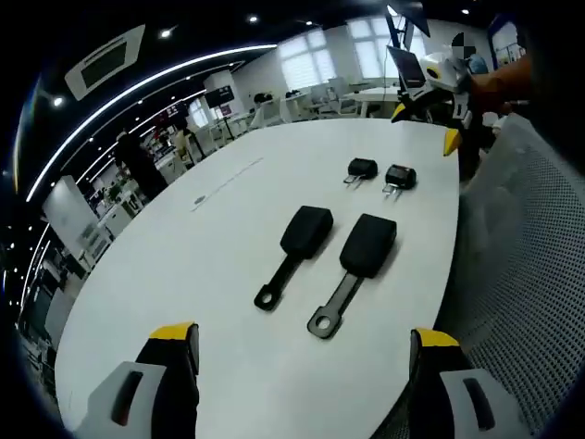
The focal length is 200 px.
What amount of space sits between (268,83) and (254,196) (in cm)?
481.4

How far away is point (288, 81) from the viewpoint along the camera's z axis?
3.70m

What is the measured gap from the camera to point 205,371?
0.17 meters

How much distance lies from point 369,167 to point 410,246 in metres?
0.19

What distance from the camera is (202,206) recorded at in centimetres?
48.3

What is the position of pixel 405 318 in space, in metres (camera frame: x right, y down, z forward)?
(0.115, 0.099, 0.157)

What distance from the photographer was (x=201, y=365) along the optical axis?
0.17 metres

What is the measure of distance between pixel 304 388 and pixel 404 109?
470 mm

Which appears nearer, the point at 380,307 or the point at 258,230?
the point at 380,307

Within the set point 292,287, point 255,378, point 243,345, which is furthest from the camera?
point 292,287

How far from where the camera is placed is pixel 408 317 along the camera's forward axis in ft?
0.51

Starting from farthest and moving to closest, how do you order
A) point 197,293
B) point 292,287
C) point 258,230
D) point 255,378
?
1. point 258,230
2. point 197,293
3. point 292,287
4. point 255,378

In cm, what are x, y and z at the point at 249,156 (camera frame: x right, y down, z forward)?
(-15.6, -23.0, 67.2)

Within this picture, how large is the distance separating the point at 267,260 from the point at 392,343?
19.6 centimetres

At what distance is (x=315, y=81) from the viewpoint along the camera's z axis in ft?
11.26

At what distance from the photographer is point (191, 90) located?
4372 millimetres

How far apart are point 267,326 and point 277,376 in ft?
0.20

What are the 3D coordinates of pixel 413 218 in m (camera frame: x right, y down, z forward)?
(0.176, -0.005, 0.249)

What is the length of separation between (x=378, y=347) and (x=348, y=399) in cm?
6.0

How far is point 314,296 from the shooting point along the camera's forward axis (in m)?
0.21

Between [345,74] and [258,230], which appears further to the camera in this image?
[345,74]

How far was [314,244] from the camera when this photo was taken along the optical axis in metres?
0.25

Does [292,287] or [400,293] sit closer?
[400,293]
